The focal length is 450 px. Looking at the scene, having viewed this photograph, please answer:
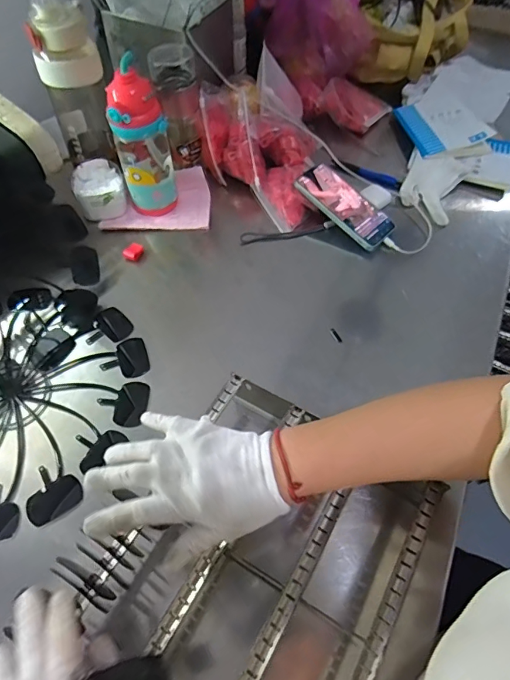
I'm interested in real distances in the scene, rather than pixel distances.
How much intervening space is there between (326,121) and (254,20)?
23.0 centimetres

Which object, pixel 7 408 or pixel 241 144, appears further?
pixel 241 144

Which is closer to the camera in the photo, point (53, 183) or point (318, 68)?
point (53, 183)

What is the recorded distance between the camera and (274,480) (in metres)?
0.370

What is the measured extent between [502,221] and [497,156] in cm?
15.4

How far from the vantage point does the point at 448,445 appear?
0.363 meters

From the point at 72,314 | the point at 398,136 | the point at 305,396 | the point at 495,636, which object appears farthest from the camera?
the point at 305,396

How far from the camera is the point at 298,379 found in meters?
0.989

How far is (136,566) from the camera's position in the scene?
48.7 centimetres

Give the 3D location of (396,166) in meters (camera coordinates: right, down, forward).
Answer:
(0.251, -0.307, 0.792)

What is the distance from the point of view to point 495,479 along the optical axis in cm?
34.1

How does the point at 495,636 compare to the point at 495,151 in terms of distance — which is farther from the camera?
the point at 495,151

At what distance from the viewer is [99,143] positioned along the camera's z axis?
0.706 meters

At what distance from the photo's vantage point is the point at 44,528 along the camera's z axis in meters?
0.472

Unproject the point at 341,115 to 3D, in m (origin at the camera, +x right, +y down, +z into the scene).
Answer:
(0.159, -0.415, 0.824)

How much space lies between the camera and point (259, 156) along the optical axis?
27.97 inches

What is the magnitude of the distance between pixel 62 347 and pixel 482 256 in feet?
2.051

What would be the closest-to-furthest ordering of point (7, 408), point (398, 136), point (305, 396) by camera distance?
point (7, 408)
point (398, 136)
point (305, 396)

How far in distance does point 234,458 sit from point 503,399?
0.722 feet

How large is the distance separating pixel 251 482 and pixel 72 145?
60.4 cm

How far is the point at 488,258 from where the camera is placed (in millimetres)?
671

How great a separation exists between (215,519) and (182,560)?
0.046 m

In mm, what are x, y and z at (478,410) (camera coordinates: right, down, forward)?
(179, 57, 358)
